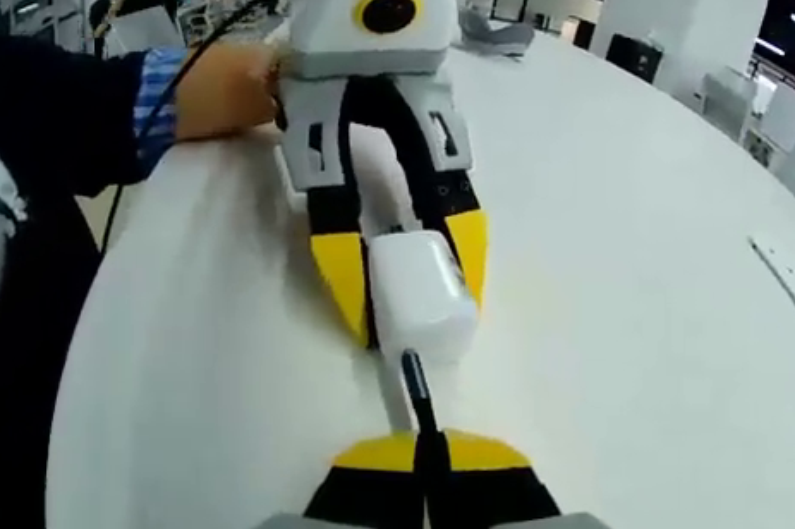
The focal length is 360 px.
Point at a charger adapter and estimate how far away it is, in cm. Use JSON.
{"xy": [419, 297], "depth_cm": 13.2}
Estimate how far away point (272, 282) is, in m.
0.169
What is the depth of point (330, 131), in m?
0.152
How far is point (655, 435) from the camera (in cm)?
13.4
